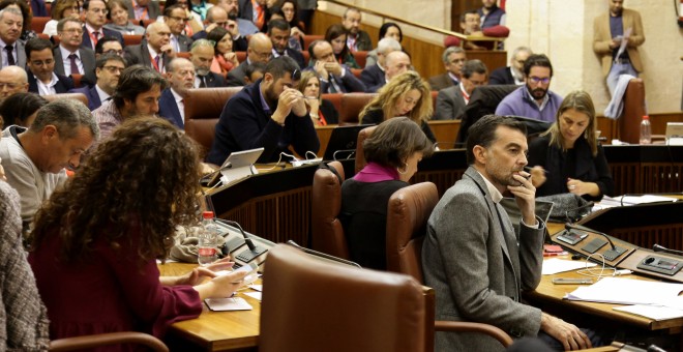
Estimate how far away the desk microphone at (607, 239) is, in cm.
368.6
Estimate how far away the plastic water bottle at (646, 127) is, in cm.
680.1
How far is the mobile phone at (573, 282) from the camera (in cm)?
338.5
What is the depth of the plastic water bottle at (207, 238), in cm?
336.7
